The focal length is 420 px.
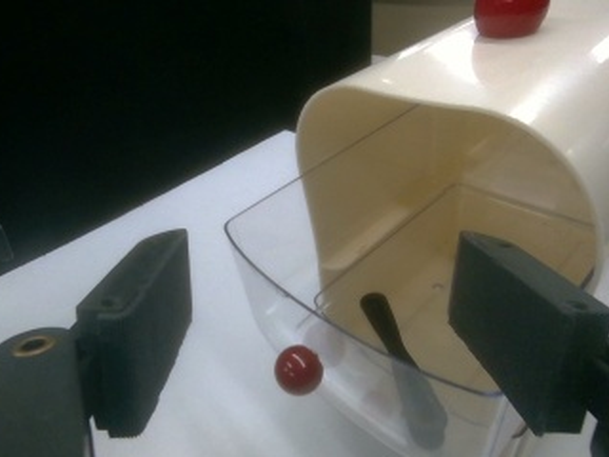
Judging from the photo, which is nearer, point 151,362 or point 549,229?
point 151,362

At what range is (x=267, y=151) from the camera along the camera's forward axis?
1.933 ft

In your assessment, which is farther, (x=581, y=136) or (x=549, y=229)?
(x=549, y=229)

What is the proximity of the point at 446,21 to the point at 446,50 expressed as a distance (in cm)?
180.2

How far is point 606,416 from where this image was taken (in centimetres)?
6.5

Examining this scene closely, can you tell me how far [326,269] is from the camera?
0.24m

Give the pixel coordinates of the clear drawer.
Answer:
[337,334]

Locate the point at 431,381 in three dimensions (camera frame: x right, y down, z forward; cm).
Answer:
(3.1, 3.8, 10.3)

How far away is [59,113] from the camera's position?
74.9cm

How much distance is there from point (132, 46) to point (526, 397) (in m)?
0.92

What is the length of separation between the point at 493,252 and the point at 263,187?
438 mm

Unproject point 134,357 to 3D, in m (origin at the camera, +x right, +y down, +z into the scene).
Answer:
(-0.028, 0.021, 0.067)

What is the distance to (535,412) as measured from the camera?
73 millimetres

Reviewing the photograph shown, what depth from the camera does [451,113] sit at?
27.5 centimetres

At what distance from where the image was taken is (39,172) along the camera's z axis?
0.75m

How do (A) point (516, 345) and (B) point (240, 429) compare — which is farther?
(B) point (240, 429)

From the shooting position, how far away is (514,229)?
30.5cm

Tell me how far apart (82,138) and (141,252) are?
2.744 ft
